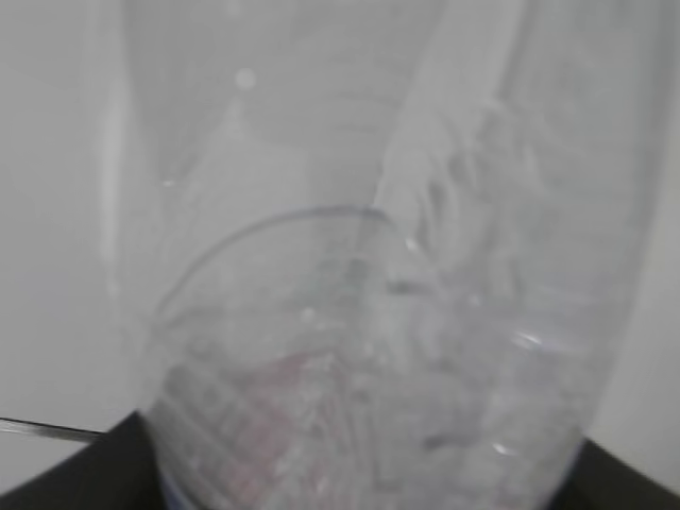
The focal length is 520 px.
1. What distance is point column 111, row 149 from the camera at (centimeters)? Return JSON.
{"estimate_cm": 26.5}
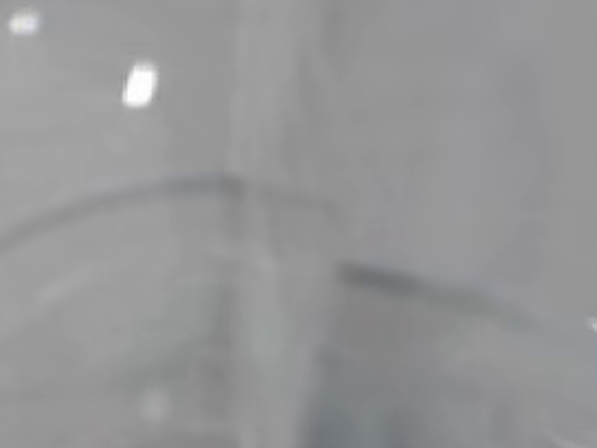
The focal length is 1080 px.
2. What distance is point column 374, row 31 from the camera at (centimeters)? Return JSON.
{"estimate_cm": 30.7}
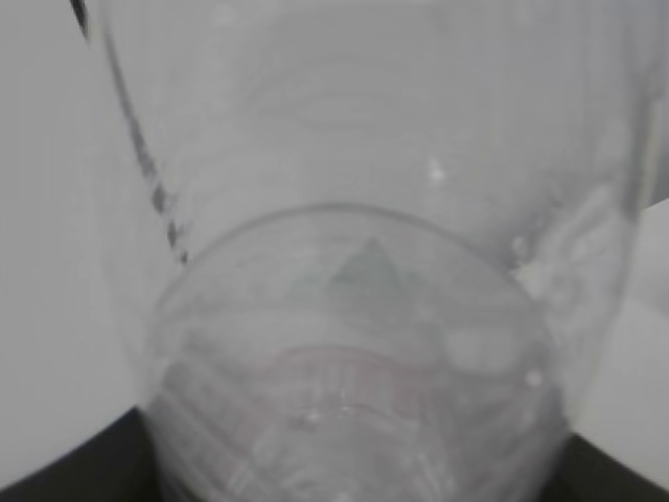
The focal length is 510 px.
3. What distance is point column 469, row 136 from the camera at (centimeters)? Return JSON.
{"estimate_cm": 43.4}
